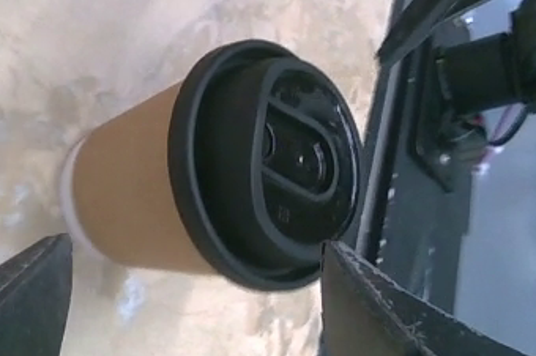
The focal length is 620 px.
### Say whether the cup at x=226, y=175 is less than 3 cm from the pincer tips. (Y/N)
N.

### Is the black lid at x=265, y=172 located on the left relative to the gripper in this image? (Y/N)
N.

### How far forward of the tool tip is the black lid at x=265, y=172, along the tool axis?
4.4 cm.

